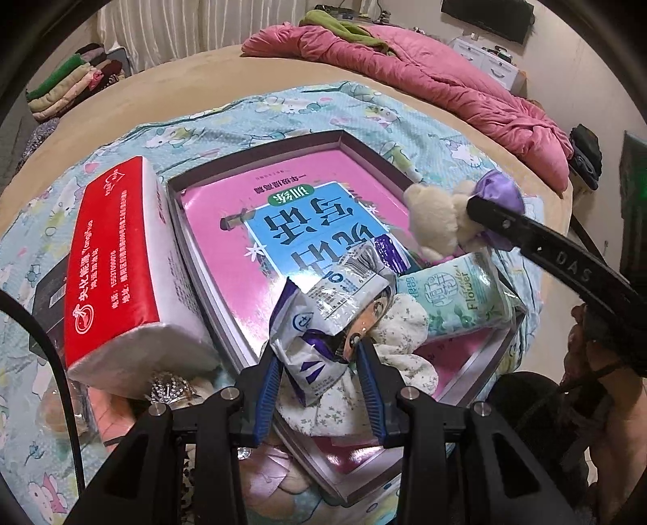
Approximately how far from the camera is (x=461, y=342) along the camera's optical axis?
0.185m

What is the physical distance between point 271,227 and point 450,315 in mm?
165

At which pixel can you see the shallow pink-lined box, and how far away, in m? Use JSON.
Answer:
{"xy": [339, 139], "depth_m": 0.288}

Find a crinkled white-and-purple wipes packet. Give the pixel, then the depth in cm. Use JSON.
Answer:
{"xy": [324, 307], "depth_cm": 10.9}

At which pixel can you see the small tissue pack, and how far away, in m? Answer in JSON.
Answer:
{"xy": [453, 299], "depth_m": 0.153}

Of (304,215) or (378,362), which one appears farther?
(304,215)

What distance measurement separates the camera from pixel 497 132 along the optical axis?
0.433 m

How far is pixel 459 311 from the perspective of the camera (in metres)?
0.149

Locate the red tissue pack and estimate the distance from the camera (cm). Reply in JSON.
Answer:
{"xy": [117, 262], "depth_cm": 9.8}

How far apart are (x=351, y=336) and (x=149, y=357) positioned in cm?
10.3

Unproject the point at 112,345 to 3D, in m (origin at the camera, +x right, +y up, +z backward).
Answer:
(-0.094, -0.028, -0.080)

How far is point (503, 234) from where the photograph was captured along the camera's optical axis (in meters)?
0.127

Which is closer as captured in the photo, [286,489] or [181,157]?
[286,489]

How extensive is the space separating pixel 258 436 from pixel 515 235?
0.164 m

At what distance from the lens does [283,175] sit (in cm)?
25.6

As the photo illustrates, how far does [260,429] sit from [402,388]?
0.164 feet

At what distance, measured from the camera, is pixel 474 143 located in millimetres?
401

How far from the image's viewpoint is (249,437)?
63 mm

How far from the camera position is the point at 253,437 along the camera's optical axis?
6.3 centimetres

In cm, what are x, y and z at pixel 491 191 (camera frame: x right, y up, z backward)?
(12.2, 6.5, -13.8)

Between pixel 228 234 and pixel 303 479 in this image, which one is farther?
pixel 228 234
